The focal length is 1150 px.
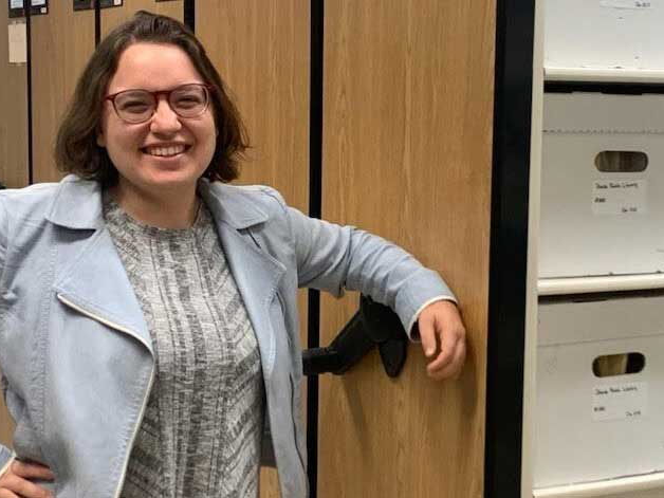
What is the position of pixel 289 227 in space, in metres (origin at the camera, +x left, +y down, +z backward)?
(0.07, -0.03, -1.83)

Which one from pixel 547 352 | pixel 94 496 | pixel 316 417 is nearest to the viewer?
pixel 94 496

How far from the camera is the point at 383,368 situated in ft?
6.89

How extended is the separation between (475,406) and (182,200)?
57cm

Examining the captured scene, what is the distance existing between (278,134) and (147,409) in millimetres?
906

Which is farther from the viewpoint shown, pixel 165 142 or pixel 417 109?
pixel 417 109

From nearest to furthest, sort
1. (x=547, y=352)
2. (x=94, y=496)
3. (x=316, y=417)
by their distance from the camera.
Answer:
(x=94, y=496) < (x=547, y=352) < (x=316, y=417)

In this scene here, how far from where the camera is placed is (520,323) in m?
1.78

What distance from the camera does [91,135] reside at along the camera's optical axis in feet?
5.44

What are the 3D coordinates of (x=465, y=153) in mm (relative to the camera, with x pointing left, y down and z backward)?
(-213, -151, -1820)

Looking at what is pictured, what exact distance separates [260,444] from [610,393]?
0.62 m

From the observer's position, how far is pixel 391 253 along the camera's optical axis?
6.29 feet

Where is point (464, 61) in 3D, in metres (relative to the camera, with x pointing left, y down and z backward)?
(-0.21, -0.30, -1.81)

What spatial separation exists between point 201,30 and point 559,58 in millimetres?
1066

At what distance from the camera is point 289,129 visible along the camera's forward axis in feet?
7.66

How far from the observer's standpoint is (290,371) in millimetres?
1763

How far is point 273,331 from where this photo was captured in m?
1.71

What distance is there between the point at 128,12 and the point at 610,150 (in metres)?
1.54

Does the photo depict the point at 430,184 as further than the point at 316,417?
No

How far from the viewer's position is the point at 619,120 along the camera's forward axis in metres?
1.88

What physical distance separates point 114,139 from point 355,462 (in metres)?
0.88

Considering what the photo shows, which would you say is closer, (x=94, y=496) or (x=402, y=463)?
(x=94, y=496)

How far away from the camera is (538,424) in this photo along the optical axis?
74.7 inches
